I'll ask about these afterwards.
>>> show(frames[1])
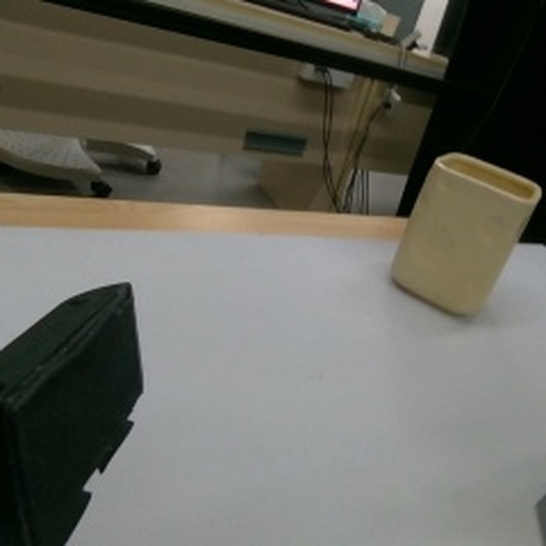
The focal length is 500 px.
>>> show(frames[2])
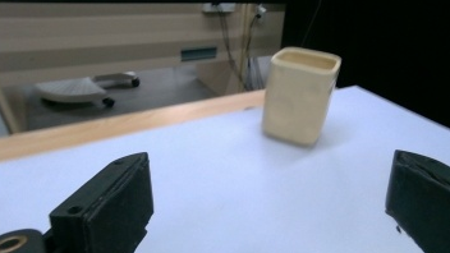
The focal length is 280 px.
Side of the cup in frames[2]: right.
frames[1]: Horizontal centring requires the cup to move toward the left.
